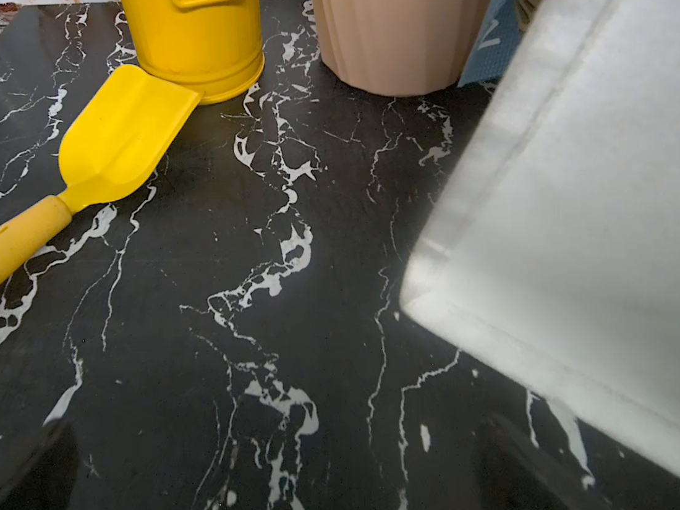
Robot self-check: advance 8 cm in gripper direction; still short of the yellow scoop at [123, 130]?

yes

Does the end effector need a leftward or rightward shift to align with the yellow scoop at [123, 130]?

With respect to the fingers, the yellow scoop at [123, 130] is located on the left.

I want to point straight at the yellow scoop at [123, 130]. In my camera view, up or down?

In the camera picture, the vertical way to aim at the yellow scoop at [123, 130] is up.

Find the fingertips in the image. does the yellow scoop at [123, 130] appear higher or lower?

The yellow scoop at [123, 130] is higher in the image.

